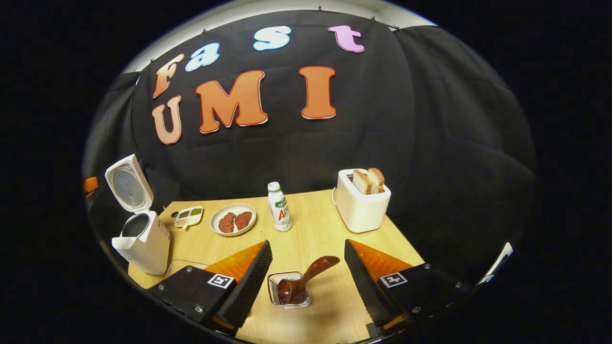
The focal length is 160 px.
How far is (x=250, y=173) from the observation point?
72.5 centimetres

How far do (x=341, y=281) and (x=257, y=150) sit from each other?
0.657 m

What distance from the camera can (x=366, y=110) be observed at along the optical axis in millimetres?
637

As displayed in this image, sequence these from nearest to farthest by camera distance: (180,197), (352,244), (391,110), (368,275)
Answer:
(368,275) → (352,244) → (391,110) → (180,197)

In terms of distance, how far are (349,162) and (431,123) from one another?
52.8cm

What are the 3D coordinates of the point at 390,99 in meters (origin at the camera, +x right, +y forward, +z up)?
(0.424, 0.614, 0.443)

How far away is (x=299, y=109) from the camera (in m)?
0.614

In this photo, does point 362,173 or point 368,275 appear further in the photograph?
point 362,173

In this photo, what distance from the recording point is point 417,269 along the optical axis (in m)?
0.061

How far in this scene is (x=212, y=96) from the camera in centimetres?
52.2

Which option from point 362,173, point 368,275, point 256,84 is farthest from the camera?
point 256,84

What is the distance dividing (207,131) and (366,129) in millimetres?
772

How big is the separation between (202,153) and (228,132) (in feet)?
0.672

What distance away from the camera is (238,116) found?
0.592 m

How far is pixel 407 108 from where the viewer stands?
0.638 m

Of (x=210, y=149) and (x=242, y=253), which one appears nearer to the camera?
(x=242, y=253)

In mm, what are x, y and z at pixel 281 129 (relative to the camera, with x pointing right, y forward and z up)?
(-118, 648, 229)

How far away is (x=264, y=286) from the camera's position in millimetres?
269

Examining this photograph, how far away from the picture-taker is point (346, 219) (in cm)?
45.2

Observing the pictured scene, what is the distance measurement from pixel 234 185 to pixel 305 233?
1.639 ft

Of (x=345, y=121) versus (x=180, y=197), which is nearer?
(x=345, y=121)

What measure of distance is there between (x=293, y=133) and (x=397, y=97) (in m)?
0.591

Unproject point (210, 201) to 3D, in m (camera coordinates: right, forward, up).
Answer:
(-0.526, 0.694, -0.160)
